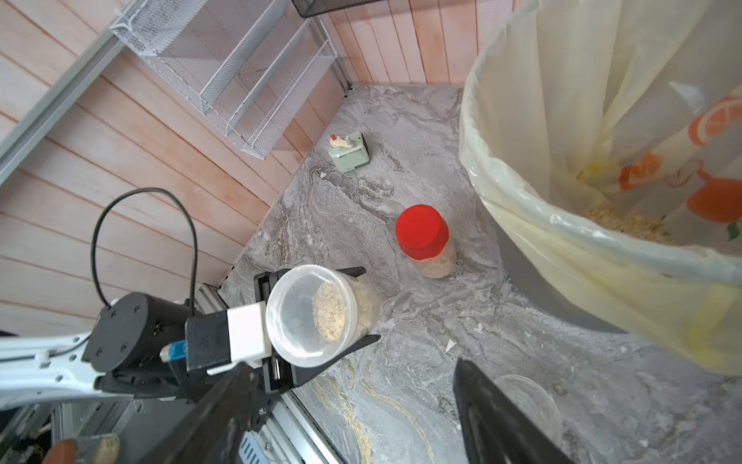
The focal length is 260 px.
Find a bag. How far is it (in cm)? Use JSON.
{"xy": [601, 105], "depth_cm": 27.2}
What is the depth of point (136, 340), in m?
0.205
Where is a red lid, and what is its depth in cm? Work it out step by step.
Pixel: (421, 224)
Edges: (397, 238), (447, 225)
Apparent size = sqrt((447 - 397)^2 + (238 - 225)^2) = 52 px
Actual size ≈ 6.8 cm
Depth = focal length * actual size / apparent size = 260 * 6.8 / 52 = 34.0 cm
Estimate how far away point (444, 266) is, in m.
0.401
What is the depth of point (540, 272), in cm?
19.0
